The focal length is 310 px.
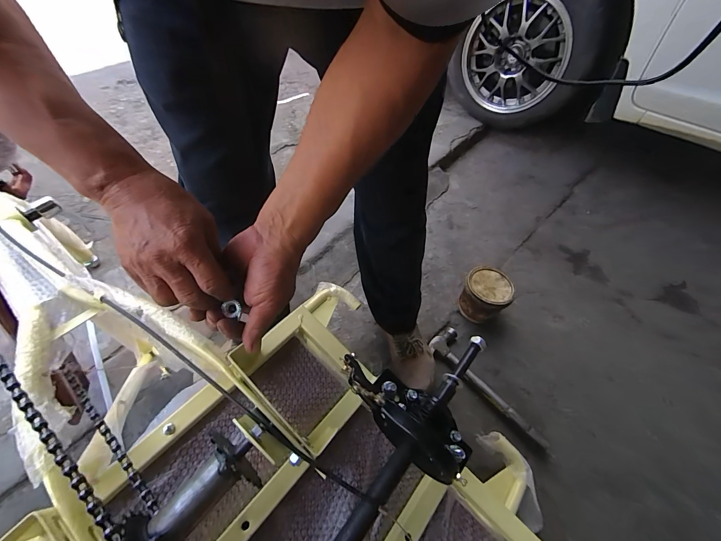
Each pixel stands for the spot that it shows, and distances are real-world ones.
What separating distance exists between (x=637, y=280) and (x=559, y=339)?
437mm

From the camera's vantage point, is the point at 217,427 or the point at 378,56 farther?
the point at 217,427

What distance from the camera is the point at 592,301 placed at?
3.095 ft

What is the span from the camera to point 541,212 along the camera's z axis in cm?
115.3

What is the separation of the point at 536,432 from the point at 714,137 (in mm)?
1269

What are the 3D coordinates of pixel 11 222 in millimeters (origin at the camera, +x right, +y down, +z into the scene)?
(-470, -64, 414)

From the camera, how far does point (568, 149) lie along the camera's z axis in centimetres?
125.5

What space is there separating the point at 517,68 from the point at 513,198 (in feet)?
1.637

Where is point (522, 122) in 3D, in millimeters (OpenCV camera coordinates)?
(706, -640, 1333)

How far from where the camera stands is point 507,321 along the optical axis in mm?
840

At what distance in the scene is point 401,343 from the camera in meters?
0.712

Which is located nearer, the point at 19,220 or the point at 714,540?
the point at 19,220

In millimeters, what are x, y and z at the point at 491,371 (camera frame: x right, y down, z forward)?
(339, 260, 789)

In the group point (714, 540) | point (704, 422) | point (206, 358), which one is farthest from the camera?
point (704, 422)

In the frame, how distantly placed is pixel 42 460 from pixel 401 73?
478 millimetres

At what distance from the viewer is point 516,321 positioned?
841 millimetres

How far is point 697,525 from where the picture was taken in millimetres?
613

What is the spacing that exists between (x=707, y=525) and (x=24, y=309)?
1220 mm

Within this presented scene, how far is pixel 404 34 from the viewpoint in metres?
0.218

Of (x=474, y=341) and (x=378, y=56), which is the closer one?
(x=378, y=56)

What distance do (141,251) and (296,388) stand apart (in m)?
0.280

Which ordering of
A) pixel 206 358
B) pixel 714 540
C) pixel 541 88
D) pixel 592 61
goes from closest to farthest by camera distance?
pixel 206 358, pixel 714 540, pixel 592 61, pixel 541 88

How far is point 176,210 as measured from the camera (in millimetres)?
263
